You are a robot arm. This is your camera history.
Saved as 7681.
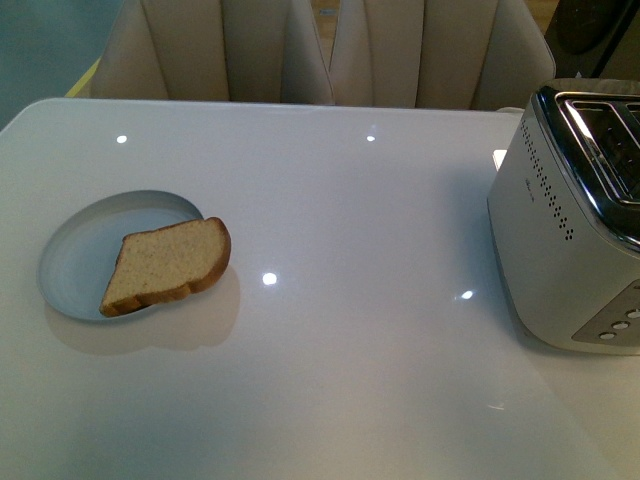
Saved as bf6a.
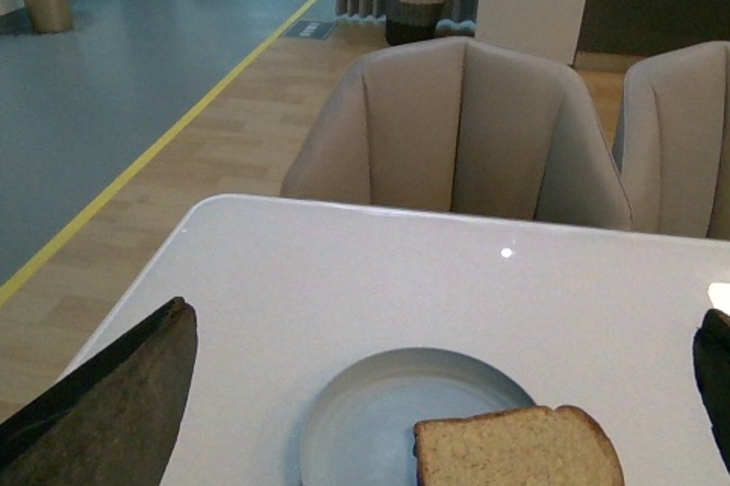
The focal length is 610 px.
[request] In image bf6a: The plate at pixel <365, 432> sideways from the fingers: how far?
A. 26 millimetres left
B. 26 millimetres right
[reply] A
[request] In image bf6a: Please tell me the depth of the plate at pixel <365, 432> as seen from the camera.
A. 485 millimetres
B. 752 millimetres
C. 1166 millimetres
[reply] A
